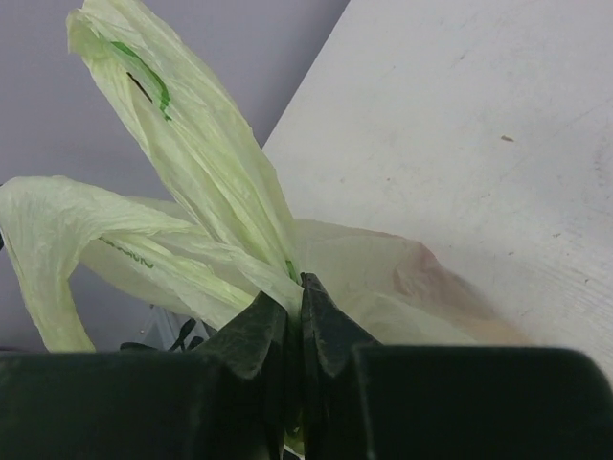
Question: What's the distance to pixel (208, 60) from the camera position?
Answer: Approx. 64.5 centimeters

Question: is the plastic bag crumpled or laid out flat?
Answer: Crumpled and bunched up

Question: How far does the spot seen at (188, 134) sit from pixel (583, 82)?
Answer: Approx. 32.7 centimeters

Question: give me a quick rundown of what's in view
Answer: A black gripper at the bottom of the frame is pinching a thin, pale green plastic bag with some darker green printing. Behind it is a whitish surface with a few small marks, and a plain grey area on the left. Some dark and light items are partly visible at the lower left behind the bag.

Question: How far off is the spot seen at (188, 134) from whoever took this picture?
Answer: Approx. 14.0 centimeters

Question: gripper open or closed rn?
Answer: Closed, pinching the bag

